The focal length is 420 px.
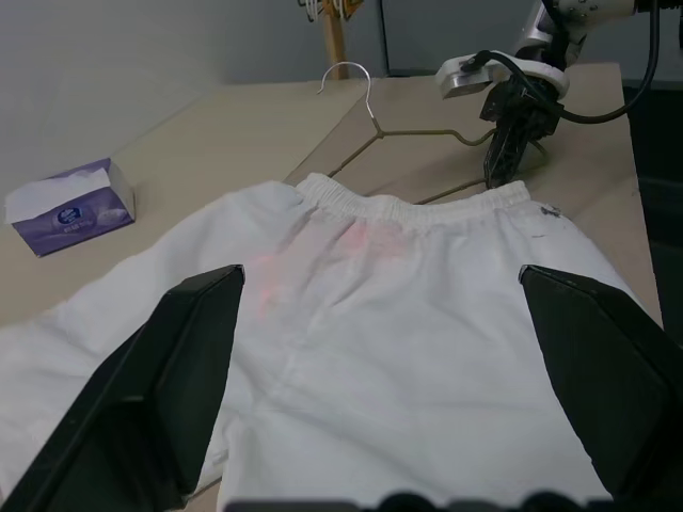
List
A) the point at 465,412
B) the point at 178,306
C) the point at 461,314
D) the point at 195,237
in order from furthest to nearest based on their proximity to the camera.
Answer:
the point at 195,237 > the point at 461,314 > the point at 465,412 > the point at 178,306

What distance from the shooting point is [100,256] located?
1.561ft

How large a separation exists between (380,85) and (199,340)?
75.8 cm

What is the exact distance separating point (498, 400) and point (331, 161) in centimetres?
37.9

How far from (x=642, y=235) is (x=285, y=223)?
0.311 metres

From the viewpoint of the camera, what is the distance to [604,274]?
29.4 cm

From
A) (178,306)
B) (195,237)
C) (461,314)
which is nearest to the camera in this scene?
(178,306)

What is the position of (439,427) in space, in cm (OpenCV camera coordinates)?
(5.8, 10.0, 24.6)

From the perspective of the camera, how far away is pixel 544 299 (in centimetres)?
9.4

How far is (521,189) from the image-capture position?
15.07 inches

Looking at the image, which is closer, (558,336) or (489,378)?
(558,336)

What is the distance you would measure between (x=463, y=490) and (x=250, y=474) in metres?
0.117

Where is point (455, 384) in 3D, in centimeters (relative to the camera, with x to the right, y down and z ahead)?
(7.3, 8.0, 26.6)

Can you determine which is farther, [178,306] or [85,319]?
[85,319]

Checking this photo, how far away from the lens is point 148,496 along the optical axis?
2.56 inches

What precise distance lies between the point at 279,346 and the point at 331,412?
0.070 metres

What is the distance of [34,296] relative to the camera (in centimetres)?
43.7

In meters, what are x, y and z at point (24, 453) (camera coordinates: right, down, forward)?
(-0.214, 0.133, 0.282)

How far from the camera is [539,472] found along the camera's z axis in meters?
0.218

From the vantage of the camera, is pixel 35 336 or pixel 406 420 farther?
pixel 35 336

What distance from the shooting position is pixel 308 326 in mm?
320

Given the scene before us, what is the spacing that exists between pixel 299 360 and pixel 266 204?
0.584 feet

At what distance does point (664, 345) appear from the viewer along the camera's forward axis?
0.214 feet
